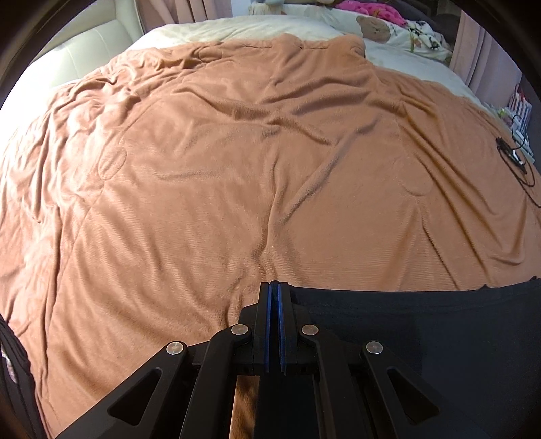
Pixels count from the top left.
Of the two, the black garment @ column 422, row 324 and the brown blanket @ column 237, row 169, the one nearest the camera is the black garment.
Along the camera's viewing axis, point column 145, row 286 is 14.1 cm out.
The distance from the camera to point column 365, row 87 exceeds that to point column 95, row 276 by 8.1 cm.
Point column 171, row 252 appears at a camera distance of 15.7 cm.
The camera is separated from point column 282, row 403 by 9.4 cm.
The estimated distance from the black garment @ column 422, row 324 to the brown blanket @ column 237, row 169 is 20.8 cm.
